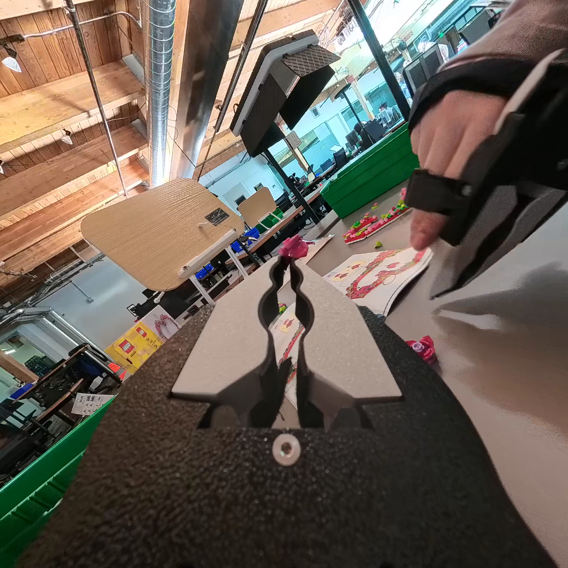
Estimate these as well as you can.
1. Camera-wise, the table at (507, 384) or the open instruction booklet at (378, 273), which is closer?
table
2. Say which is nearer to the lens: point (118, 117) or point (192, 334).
point (192, 334)
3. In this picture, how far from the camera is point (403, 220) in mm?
416
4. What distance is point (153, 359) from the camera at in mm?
73
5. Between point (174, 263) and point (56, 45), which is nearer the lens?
point (174, 263)
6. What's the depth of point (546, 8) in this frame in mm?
129
